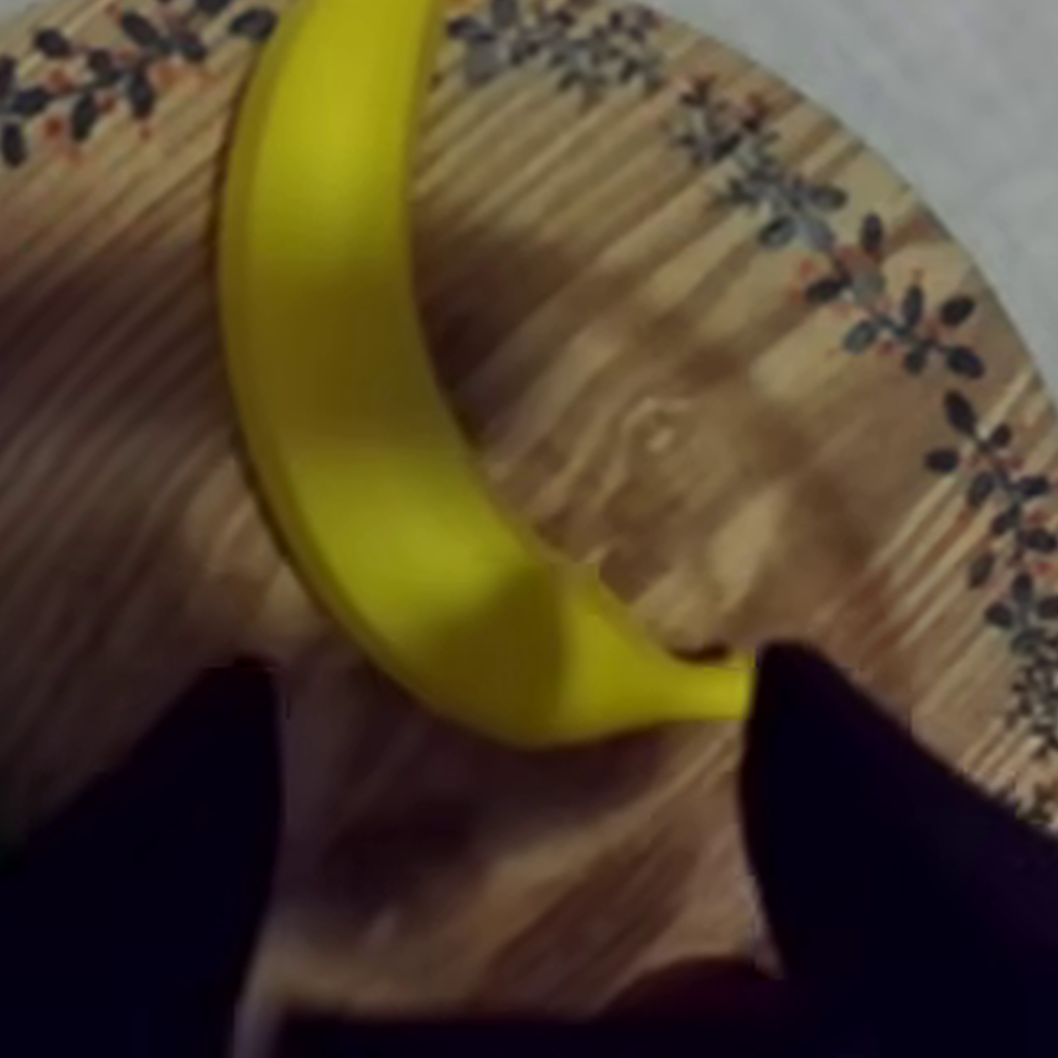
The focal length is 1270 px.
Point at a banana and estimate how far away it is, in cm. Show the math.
Position in the image: (499, 629)
Edge pixels: (277, 32), (572, 741)
Apparent size = sqrt((572 - 277)**2 + (741 - 32)**2) = 768 px
True size ~ 13.5 cm
Depth = focal length * true size / apparent size = 1270 * 13.5 / 768 = 22.3 cm
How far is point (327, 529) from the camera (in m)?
0.202
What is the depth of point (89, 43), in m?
0.217
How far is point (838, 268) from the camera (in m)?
0.239
